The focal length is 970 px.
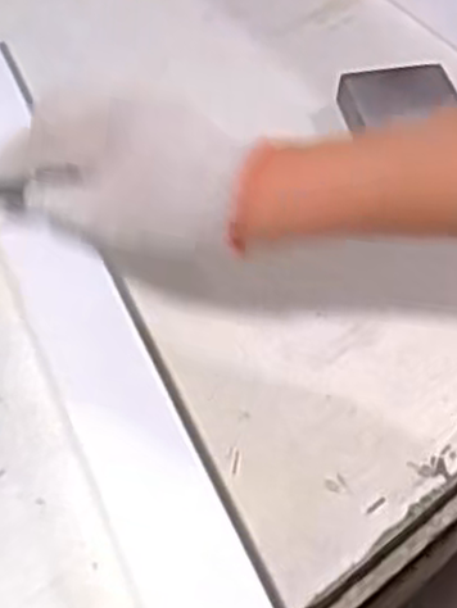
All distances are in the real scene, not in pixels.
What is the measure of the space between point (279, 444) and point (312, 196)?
0.412 feet

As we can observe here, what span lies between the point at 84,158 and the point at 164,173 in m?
0.040

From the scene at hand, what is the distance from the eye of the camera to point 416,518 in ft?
1.528

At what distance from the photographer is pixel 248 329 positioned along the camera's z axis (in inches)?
20.29

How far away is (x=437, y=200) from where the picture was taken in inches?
16.44

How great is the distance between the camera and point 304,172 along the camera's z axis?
16.69 inches

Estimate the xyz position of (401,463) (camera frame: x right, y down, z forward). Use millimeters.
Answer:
(82, 74, 477)

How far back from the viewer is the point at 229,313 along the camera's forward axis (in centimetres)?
52.0

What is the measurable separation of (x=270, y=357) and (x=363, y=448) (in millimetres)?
66

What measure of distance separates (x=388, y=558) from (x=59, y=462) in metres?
0.156

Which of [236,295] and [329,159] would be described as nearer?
[329,159]

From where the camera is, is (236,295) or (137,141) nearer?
(137,141)

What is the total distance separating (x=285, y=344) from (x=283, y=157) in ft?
0.394

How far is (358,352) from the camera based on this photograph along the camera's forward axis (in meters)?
0.512

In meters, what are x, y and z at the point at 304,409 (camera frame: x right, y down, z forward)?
(0.038, 0.051, 0.493)

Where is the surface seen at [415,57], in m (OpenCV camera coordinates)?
(0.130, -0.170, 0.655)

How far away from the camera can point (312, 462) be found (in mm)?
475

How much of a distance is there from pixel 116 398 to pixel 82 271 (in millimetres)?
72

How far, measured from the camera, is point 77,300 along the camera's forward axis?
0.496 meters

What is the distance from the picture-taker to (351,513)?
46.2 cm

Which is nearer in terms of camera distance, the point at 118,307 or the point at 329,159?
the point at 329,159
